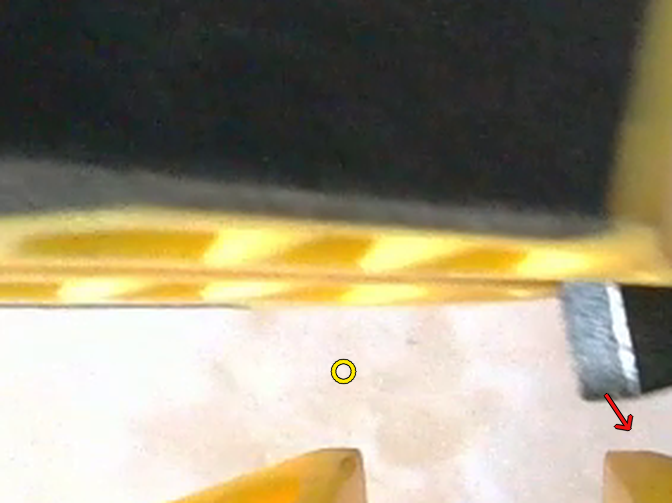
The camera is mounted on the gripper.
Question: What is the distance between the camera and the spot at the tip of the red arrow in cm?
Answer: Around 13.4 cm

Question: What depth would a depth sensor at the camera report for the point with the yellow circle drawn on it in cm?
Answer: Around 14.5 cm

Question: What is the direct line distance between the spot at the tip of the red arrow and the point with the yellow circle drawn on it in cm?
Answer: Around 4.3 cm

